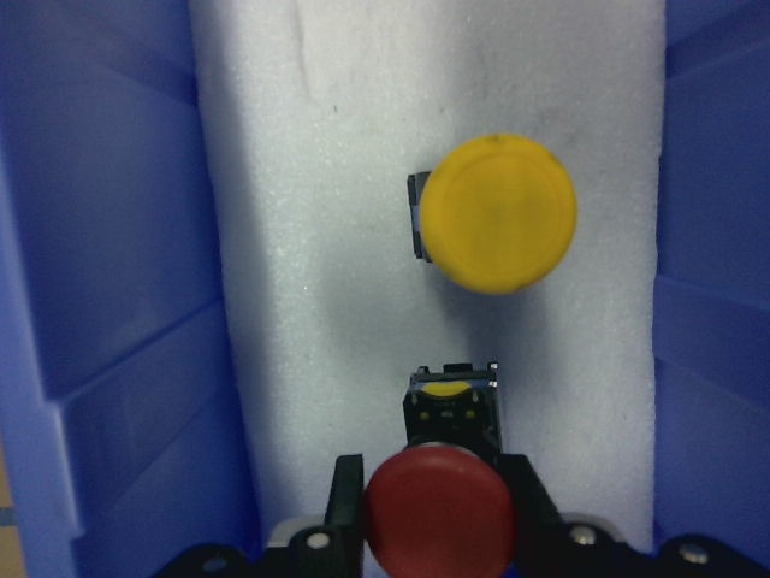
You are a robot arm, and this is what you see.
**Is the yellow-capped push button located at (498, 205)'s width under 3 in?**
Yes

